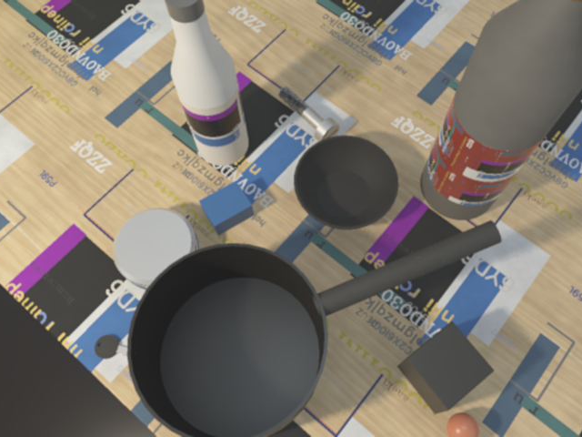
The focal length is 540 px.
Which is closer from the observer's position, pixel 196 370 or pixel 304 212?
pixel 196 370

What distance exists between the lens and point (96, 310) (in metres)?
0.572

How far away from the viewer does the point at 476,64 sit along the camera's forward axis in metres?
0.415

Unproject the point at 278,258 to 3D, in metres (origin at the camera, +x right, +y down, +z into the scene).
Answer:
(-0.011, 0.036, 0.490)

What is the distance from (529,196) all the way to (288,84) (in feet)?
1.045

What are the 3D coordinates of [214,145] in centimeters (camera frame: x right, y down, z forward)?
(-8.3, -7.9, 59.2)

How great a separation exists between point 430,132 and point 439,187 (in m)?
0.109

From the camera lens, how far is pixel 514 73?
38.4 centimetres

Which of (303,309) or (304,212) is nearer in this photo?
(303,309)

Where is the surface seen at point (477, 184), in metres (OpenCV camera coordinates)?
(0.182, -0.033, 0.519)

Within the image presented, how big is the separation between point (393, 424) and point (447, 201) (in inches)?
9.21

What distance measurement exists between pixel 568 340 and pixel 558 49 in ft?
1.048

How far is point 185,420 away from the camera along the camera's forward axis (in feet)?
1.714

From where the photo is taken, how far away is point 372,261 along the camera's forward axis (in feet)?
1.919

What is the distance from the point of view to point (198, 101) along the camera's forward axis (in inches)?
20.40

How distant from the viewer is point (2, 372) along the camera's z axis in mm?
1229

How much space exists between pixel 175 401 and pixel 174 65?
0.320m

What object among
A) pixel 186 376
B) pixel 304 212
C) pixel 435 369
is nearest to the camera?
pixel 435 369

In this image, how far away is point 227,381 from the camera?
0.537 meters

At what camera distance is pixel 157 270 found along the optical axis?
0.551 meters

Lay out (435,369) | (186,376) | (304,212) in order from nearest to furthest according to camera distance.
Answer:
(435,369) → (186,376) → (304,212)

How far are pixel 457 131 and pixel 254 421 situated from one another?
0.332 meters
